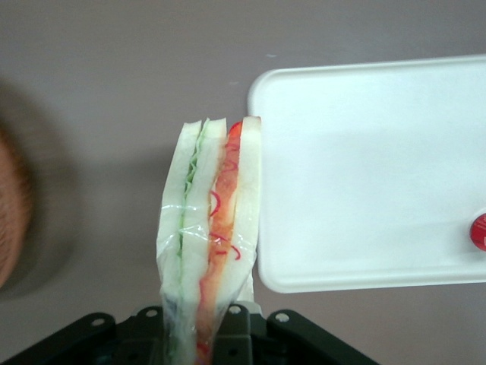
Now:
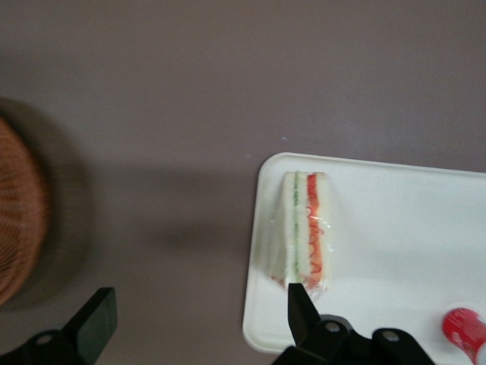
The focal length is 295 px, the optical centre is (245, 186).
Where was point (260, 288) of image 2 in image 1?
[271, 228]
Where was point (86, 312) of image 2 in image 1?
on the gripper
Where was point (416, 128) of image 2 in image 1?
[419, 16]
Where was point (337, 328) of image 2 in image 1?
on the gripper
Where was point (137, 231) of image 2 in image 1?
[126, 190]
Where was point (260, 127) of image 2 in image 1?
[241, 47]
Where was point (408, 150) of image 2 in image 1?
[413, 43]
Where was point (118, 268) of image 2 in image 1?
[114, 234]
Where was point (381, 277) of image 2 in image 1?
[400, 193]
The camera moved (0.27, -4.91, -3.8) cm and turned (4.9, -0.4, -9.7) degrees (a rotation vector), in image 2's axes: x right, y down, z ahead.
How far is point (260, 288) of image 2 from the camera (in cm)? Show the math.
Match in image 1: (271, 228)
Lens distortion: small
Without the rotation = (271, 228) rotated by (-4.9, 0.4, 9.7) degrees = (264, 258)
Parallax in y = 258 − 288 = -30 px
Pixels from centre = 258 − 186 = 72 px
Depth = (focal length × move down − pixels from centre × move ahead) ÷ parallax = (295 × (-4.91) − 72 × (-3.8)) ÷ (-30) = (-1448.45 − (-273.6)) ÷ (-30) = -1174.85 ÷ (-30) = 39.2 cm
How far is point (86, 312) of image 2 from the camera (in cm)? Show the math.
Match in image 1: it moves with the camera, so can't triangulate
Depth ≈ 11.7 cm
